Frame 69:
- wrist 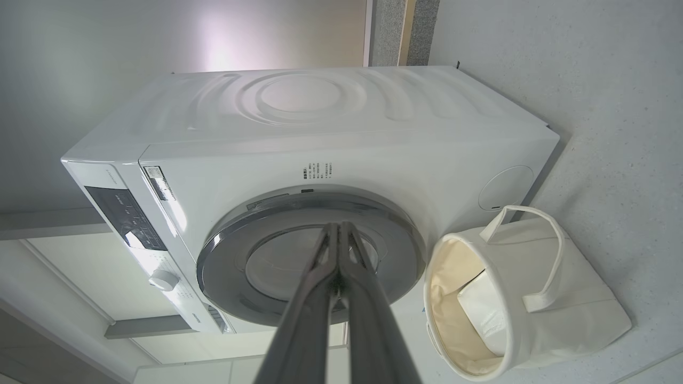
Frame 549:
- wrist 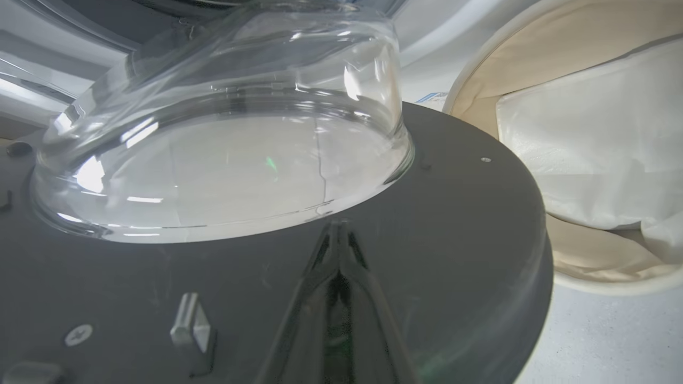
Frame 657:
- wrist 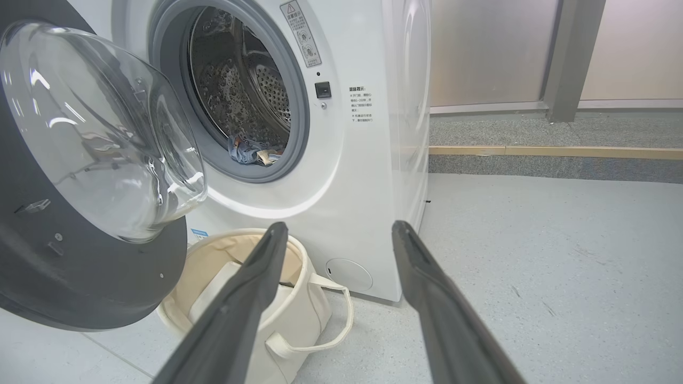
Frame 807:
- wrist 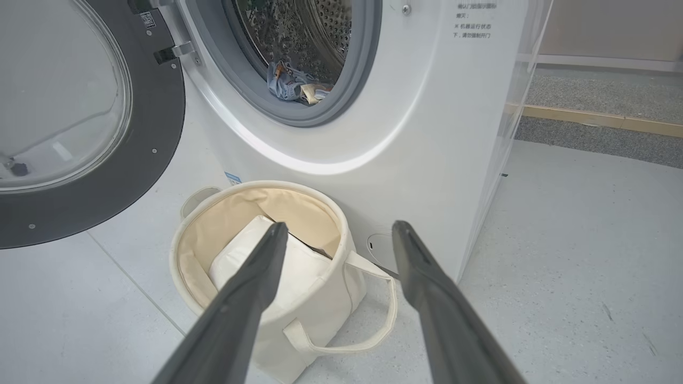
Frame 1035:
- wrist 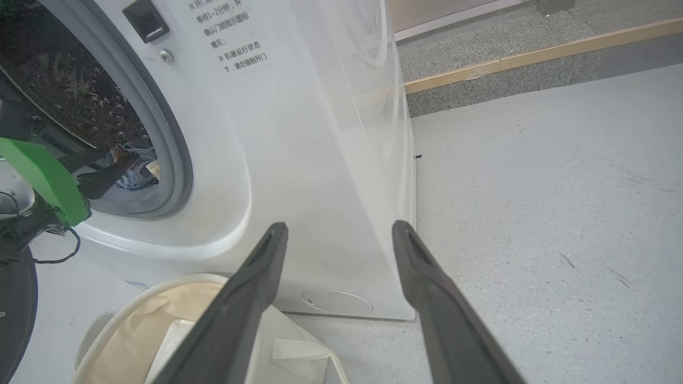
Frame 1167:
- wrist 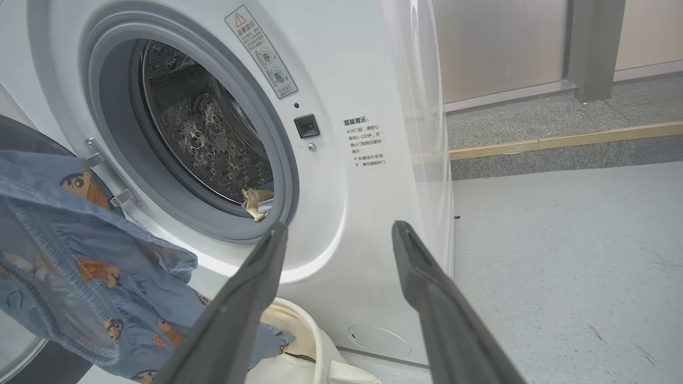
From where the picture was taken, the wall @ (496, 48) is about 0.959 metres away.
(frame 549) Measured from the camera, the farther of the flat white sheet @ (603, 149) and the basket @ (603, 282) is the flat white sheet.
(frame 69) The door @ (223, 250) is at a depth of 0.475 metres.
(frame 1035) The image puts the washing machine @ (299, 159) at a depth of 0.194 metres.
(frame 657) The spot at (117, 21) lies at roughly 0.446 metres from the camera.
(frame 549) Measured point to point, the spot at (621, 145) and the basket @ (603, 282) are 0.173 metres apart.
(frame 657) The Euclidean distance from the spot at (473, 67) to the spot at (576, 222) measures 0.739 metres.
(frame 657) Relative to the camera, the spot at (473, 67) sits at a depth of 1.115 metres.
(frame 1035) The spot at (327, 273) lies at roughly 0.329 metres from the camera.
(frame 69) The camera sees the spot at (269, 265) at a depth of 0.588 metres.
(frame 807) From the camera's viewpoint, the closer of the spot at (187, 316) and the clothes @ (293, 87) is the clothes @ (293, 87).
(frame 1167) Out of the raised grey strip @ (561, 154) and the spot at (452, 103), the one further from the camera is the spot at (452, 103).
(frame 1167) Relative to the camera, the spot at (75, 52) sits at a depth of 0.319 metres.
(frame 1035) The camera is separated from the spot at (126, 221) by 0.379 metres.
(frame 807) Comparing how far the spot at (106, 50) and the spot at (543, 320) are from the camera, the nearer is the spot at (106, 50).
